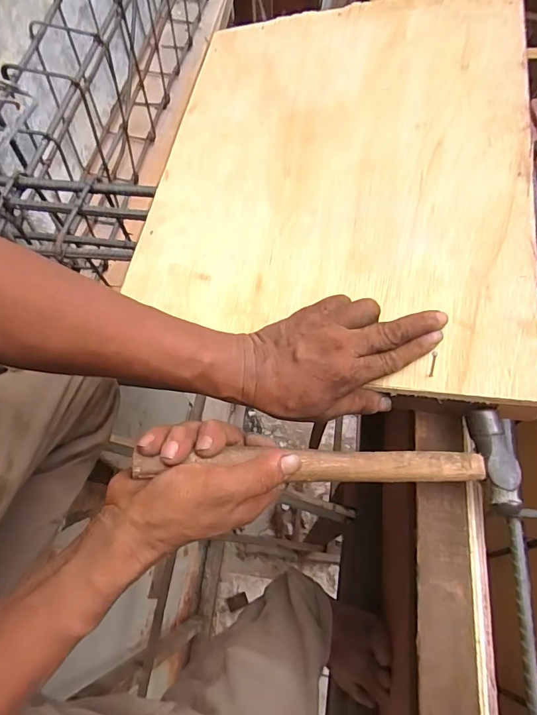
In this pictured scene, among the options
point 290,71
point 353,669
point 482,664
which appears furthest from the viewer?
point 353,669

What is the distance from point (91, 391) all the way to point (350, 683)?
534 mm

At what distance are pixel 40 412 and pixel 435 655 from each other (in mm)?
442

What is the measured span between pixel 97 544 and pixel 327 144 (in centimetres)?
45.5

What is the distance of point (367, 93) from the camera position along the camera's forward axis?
1.637 ft

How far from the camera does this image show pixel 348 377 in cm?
33.0

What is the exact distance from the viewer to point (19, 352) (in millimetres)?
278

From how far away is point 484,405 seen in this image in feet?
1.134

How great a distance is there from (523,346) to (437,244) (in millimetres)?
119

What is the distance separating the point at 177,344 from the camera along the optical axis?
0.323 meters

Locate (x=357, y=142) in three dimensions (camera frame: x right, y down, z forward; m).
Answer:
(0.100, -0.241, 0.475)

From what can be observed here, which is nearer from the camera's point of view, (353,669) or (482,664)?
(482,664)

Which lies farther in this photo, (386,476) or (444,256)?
(444,256)

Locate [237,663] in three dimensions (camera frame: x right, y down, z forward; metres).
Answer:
(-0.032, 0.316, 0.448)

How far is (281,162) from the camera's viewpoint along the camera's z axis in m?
0.497

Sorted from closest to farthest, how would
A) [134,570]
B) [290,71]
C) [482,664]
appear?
[134,570] → [482,664] → [290,71]

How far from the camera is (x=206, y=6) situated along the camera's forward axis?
1473 mm

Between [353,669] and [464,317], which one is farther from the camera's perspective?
[353,669]

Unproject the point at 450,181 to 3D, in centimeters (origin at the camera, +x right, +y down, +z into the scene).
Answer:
(18.0, -17.5, 42.3)

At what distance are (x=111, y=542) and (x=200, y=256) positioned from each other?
302 millimetres

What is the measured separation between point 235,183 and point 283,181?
6.6 cm

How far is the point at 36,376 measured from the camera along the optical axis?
498mm

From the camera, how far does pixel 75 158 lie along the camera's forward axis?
103.8cm
